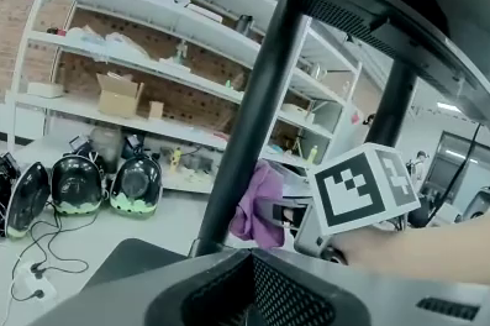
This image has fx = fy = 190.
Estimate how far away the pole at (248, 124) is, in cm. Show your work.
Real span ≈ 4.9 cm
Endpoints: (234, 120), (268, 131)
Span in pixels = √((268 − 234)² + (131 − 120)²) = 36 px
Depth = focal length × real span / span in pixels = 190 × 4.9 / 36 = 25.9 cm
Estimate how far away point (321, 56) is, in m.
2.004
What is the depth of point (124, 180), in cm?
105.7
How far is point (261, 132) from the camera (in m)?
0.251
